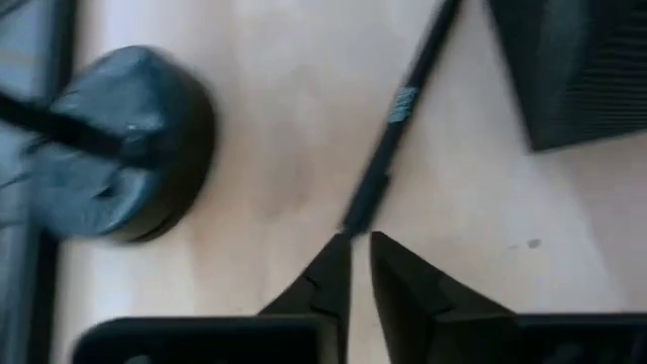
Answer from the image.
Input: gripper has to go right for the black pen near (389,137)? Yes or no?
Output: Yes.
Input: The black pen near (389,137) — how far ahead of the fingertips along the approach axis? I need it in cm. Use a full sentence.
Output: In the pointing direction, the distance still to close between the jaws and the black pen near (389,137) is 6.4 cm.
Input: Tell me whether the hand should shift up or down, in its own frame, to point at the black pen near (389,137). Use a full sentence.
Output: To aim directly at the black pen near (389,137), the end effector must shift, in its own frame, up.
